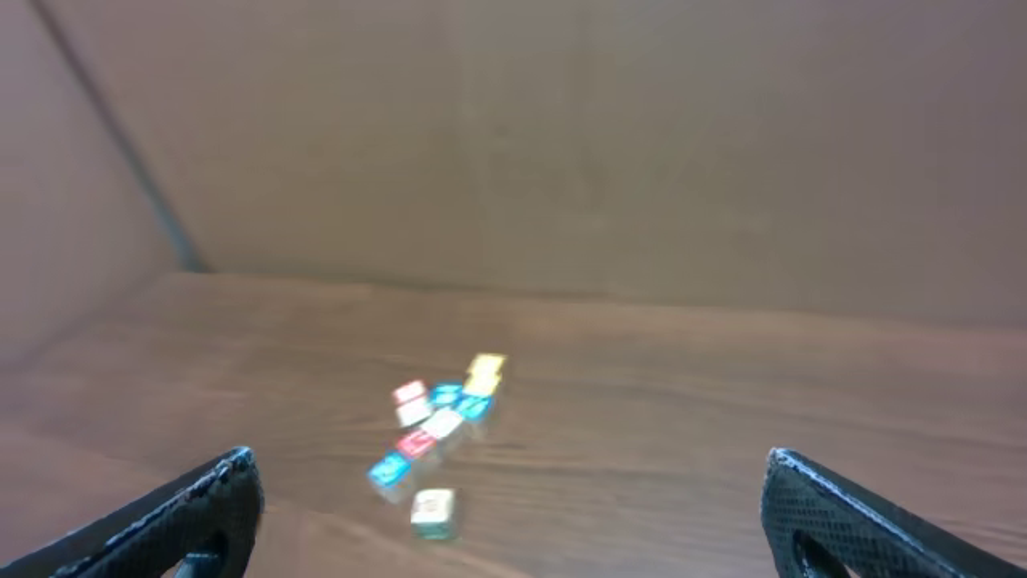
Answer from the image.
Query: Can I get the width of the block at x=434, y=512? No need to be exact.
Result: I'd estimate 4 cm.
